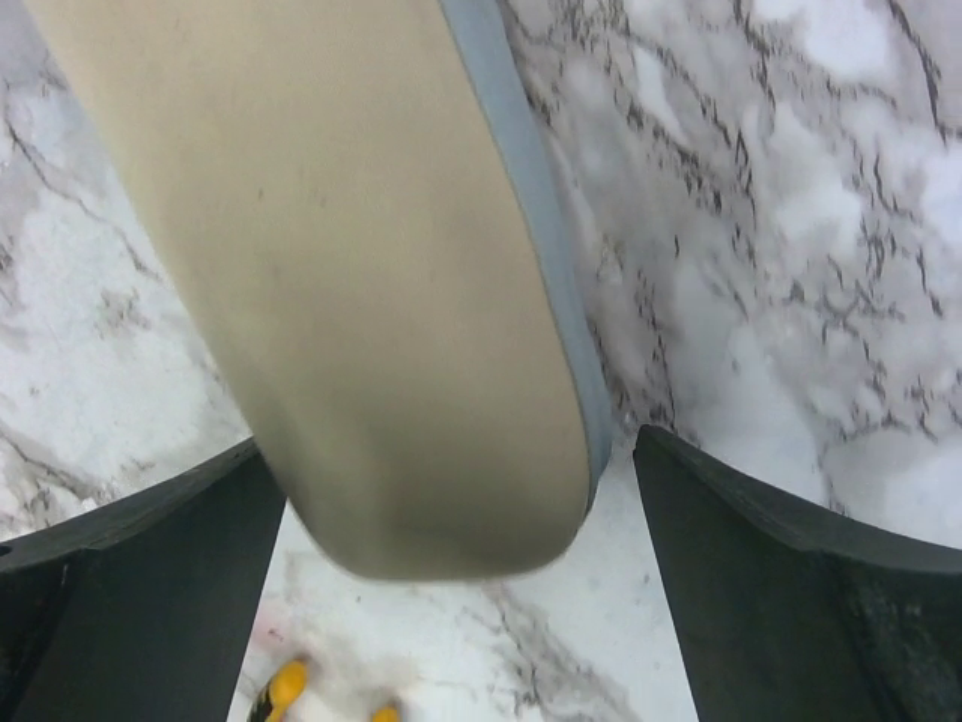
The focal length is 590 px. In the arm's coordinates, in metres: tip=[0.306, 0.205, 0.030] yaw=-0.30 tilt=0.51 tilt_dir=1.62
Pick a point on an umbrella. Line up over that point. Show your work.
Umbrella: pixel (347, 271)
Going straight down, the gripper lands at: (461, 442)
Error right in the picture: about -0.009 m
Error up in the picture: about 0.053 m
Picture right, in the arm's axes = (cos(yaw), sin(yaw)) = (cos(-0.30), sin(-0.30)) = (0.955, -0.296)
Picture up, in the arm's axes = (-sin(yaw), cos(yaw)) = (0.296, 0.955)
Move = error right * picture right + error up * picture up = -0.009 * (0.955, -0.296) + 0.053 * (0.296, 0.955) = (0.007, 0.053) m
Goal = tip + move = (0.306, 0.205) + (0.007, 0.053) = (0.313, 0.258) m
Length of the move = sqrt(0.007^2 + 0.053^2) = 0.053 m
Lined up already (within 0.02 m)? 0.053 >= 0.02, so no
